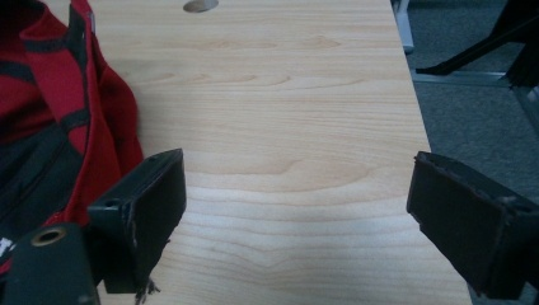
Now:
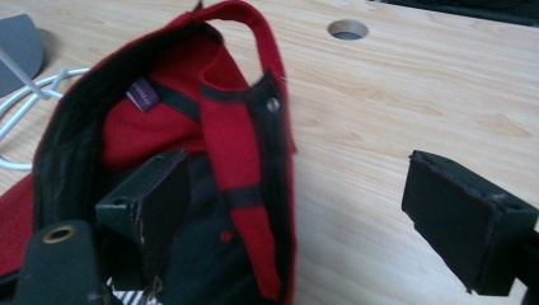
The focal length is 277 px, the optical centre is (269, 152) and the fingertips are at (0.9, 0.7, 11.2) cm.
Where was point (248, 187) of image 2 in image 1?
[79, 110]
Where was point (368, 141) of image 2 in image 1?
[215, 77]
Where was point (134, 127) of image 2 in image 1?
out of view
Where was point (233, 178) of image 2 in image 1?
[65, 108]
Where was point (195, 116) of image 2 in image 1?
[29, 77]
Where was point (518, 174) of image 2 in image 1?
[331, 70]
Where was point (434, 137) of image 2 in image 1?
[269, 61]
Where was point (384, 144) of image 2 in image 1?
[229, 75]
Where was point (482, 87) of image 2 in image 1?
[307, 21]
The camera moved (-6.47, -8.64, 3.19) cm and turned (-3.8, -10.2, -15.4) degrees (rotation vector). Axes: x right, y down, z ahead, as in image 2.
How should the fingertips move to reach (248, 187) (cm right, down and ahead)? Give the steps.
Match in image 1: (79, 110)
Lens distortion: small
With the camera's turn undone = (79, 110) rotated by (3.8, 10.2, 15.4) degrees = (160, 57)
Disparity in y = 57 - 187 = -130 px
Pixels from centre = 57 - 152 = -95 px
Depth = (focal length * move down - pixels from centre * move ahead) / disparity = (277 * (-8.64) - (-95) * 3.19) / (-130) = (-2393.28 - (-303.05)) / (-130) = -2090.23 / (-130) = 16.1 cm
Right of the camera = (x - centre x) * depth / focal length = (248 - 269) * 16.1 / 277 = -1.2 cm
Down from the camera = (y - centre y) * depth / focal length = (187 - 152) * 16.1 / 277 = 2.0 cm
Offset = (right, down, depth) - fingertips = (-1.2, 2.0, 16.1) - (0.9, 0.7, 11.2) = (-2.1, 1.3, 4.9) cm
If I closed now, would that point be between the fingertips? no
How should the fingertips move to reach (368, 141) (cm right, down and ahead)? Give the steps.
Match in image 1: (215, 77)
Lens distortion: small
With the camera's turn undone = (215, 77) rotated by (3.8, 10.2, 15.4) degrees = (288, 53)
Disparity in y = 53 - 141 = -88 px
Pixels from centre = 53 - 152 = -99 px
Depth = (focal length * move down - pixels from centre * move ahead) / disparity = (277 * (-8.64) - (-99) * 3.19) / (-88) = (-2393.28 - (-315.81)) / (-88) = -2077.47 / (-88) = 23.6 cm
Right of the camera = (x - centre x) * depth / focal length = (368 - 269) * 23.6 / 277 = 8.4 cm
Down from the camera = (y - centre y) * depth / focal length = (141 - 152) * 23.6 / 277 = -0.9 cm
Offset = (right, down, depth) - fingertips = (8.4, -0.9, 23.6) - (0.9, 0.7, 11.2) = (7.5, -1.6, 12.4) cm
If I closed now, would that point be between the fingertips? no
